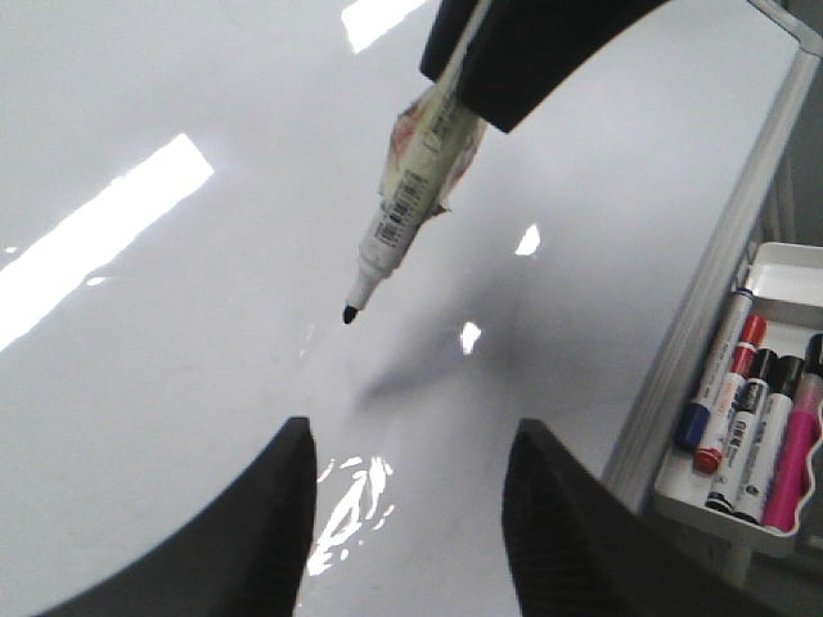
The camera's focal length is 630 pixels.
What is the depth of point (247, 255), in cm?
24.7
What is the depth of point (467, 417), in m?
0.25
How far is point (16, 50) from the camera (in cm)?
25.1
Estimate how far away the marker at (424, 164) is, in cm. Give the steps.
Real size: about 2.2 cm
Edges: (390, 147), (457, 181)
Size in the image = sqrt((457 - 390)^2 + (181 - 147)^2) = 75 px
Distance = focal length * real size / size in the image = 630 * 2.2 / 75 = 18.5 cm
